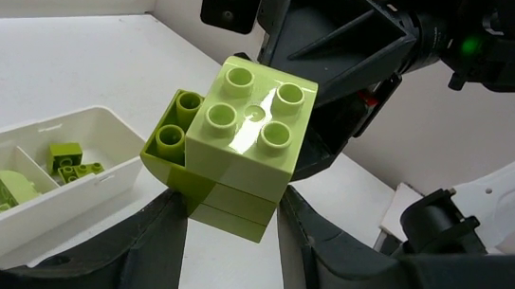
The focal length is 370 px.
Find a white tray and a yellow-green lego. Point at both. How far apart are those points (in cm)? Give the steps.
White tray: at (17, 149), depth ~ 37.1 cm
Yellow-green lego: at (245, 135), depth ~ 10.6 cm
Difference across the image ~ 23.5 cm
Depth difference = 37.1 - 10.6 = 26.5 cm
Total distance = sqrt(difference across the image**2 + depth difference**2) = sqrt(23.5**2 + 26.5**2) = 35.4 cm
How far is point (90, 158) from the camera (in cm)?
45.4
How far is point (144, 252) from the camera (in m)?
0.09
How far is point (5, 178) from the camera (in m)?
0.34
